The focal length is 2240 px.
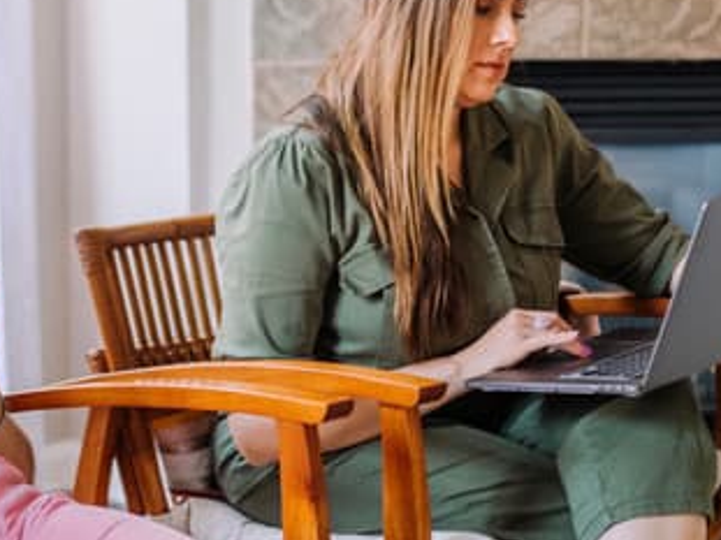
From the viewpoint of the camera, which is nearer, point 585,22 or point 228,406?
point 228,406

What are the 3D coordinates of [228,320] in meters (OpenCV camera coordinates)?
(-0.15, 0.06, 2.50)

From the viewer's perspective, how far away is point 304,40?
13.1ft

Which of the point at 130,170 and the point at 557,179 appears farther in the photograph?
the point at 130,170

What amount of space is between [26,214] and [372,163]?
1436 millimetres

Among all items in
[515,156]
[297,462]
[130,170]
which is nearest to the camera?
[297,462]

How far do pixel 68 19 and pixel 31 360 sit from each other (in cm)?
61

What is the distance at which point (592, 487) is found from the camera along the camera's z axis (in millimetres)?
2317

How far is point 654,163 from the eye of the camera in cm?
410

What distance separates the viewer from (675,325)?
2.29 metres

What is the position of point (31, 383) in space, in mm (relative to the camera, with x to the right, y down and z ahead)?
(-571, 197, 3894)

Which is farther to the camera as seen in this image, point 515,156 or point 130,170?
point 130,170

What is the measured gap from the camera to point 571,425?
2.52 metres

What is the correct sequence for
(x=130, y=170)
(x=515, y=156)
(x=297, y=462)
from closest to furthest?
(x=297, y=462), (x=515, y=156), (x=130, y=170)

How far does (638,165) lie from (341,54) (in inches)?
63.5

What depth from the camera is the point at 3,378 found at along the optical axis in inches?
149

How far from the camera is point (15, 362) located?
3.82m

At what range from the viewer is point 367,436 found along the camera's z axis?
2440 mm

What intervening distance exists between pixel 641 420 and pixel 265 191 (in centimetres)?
48

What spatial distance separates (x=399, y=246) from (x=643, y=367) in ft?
0.99

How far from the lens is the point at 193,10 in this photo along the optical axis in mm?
3996

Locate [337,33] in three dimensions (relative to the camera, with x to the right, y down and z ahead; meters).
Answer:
(-0.04, -0.42, 3.98)

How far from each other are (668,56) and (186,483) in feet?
5.79
